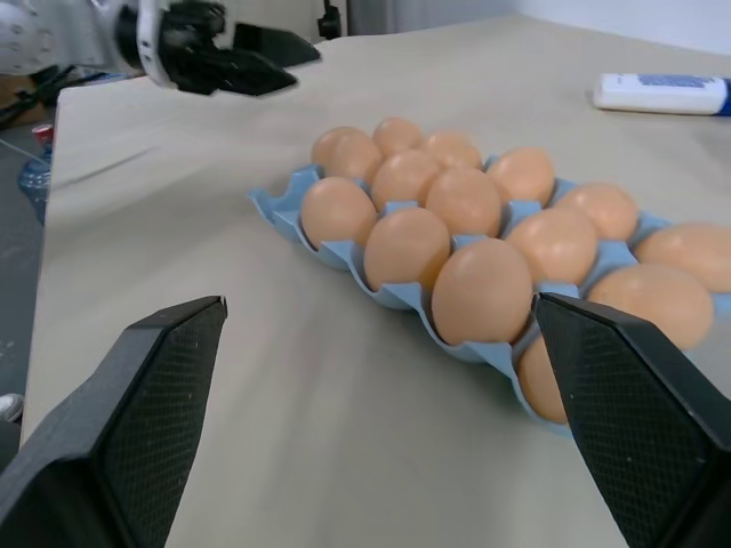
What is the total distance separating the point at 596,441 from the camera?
3.04 inches

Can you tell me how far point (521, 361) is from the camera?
0.18 metres

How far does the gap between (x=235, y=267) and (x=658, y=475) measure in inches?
9.70

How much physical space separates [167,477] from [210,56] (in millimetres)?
295

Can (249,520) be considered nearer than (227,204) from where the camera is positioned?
Yes

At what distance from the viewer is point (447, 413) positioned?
0.616 feet

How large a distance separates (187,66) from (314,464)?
26.9 cm

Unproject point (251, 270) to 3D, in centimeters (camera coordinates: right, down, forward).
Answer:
(-6.4, -0.2, 27.3)

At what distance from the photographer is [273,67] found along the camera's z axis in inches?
11.69

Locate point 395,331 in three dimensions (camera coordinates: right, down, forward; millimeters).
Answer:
(20, 29, 227)

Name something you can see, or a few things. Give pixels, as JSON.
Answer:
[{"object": "carton", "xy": [281, 206]}]

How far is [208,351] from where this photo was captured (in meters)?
0.09

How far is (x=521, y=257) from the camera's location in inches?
7.24

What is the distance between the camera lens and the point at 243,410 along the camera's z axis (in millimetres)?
194

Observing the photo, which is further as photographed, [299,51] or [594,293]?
[299,51]

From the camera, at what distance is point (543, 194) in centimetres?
25.4

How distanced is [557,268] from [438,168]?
0.10 meters

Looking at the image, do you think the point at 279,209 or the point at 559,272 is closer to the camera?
the point at 559,272
